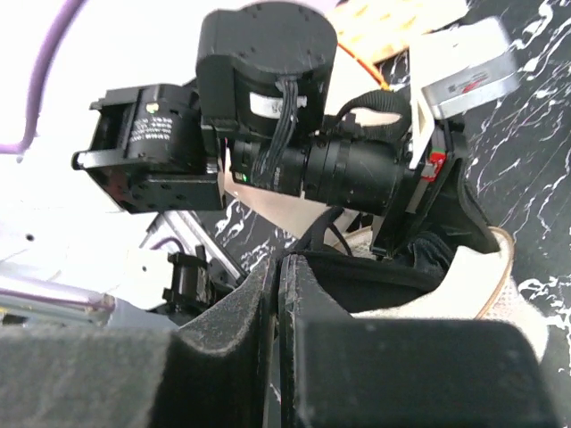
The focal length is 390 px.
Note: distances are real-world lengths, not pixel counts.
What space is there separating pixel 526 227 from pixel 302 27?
33.8 cm

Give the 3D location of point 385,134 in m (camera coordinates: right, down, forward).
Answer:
(0.064, -0.051, 0.243)

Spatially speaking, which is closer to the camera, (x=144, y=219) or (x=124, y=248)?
(x=124, y=248)

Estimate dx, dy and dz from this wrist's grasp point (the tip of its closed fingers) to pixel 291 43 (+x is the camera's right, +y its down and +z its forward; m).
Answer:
(0.005, -0.100, 0.035)

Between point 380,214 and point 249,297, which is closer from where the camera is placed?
point 249,297

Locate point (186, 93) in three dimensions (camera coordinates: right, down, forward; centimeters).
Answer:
(-6.4, -7.9, 25.5)

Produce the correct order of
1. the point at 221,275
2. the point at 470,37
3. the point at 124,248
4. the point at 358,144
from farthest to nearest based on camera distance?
the point at 221,275 > the point at 124,248 > the point at 358,144 > the point at 470,37

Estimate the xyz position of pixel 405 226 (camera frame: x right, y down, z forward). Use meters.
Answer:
(0.079, 0.008, 0.250)

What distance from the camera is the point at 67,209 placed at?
27.4 centimetres

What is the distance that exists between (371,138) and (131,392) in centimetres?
22.9

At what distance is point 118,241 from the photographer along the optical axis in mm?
466

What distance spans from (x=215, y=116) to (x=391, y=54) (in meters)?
0.467

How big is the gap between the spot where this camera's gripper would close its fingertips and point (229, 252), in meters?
0.511

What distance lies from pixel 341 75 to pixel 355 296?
0.206 meters

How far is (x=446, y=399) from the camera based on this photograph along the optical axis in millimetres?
30

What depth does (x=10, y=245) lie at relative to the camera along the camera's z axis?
14.72 inches

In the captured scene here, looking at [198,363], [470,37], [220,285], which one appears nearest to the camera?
[198,363]

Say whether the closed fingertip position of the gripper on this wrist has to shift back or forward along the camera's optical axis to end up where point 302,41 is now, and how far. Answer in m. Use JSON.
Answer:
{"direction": "forward", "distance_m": 0.036}

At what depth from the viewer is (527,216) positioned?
398 millimetres

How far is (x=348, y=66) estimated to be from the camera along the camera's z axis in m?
0.346

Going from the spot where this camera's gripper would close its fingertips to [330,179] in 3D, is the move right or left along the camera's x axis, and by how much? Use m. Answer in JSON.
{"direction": "right", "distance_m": 0.030}

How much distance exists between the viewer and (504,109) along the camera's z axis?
1.516 feet

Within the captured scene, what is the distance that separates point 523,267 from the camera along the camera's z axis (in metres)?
0.381

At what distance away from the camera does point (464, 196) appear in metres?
0.237

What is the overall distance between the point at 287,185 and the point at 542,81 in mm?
390

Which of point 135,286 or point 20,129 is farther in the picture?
point 135,286

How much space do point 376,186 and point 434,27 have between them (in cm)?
45.0
